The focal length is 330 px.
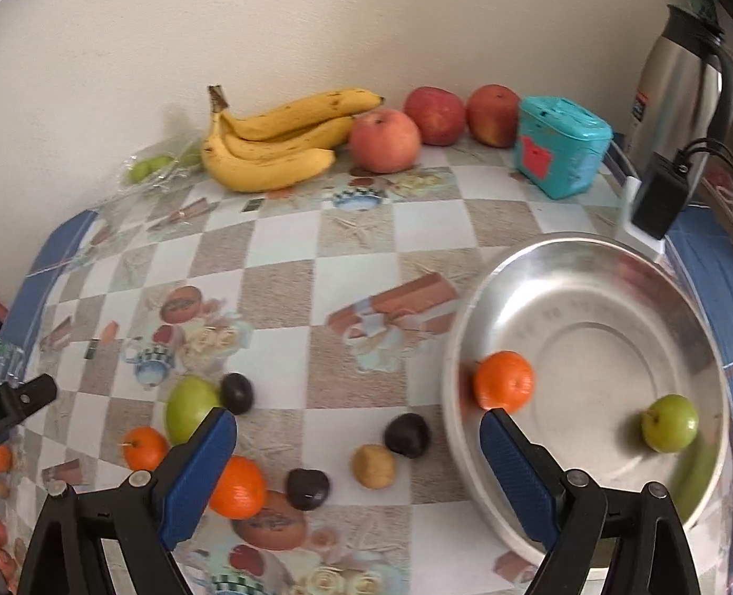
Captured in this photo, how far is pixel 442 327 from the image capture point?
215 millimetres

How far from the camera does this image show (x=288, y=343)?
224 mm

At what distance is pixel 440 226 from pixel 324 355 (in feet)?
0.476

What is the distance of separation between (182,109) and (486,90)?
0.418 m

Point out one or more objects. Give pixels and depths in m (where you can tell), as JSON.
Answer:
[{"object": "teal box", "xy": [563, 145], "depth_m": 0.224}, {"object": "small brown fruit", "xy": [373, 466], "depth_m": 0.152}, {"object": "steel bowl", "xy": [595, 329], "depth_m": 0.195}, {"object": "thermos", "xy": [674, 87]}, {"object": "charger", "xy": [658, 203]}, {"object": "small green fruit", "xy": [670, 423]}]

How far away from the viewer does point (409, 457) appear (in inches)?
6.40

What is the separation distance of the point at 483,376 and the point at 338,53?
403 mm

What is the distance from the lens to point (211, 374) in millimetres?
219

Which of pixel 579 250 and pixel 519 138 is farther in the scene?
pixel 519 138

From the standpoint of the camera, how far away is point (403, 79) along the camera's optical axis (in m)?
0.354

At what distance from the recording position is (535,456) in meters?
0.074

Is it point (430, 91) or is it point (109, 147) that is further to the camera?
point (109, 147)

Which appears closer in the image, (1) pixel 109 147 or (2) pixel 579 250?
(2) pixel 579 250

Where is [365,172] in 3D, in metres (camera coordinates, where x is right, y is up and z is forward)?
(0.000, 0.133, 0.327)

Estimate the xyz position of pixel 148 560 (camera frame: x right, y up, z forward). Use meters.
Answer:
(-0.041, -0.048, 0.034)

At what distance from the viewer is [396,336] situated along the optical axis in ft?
0.709

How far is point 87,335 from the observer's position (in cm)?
26.4

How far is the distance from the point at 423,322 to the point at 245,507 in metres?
0.163
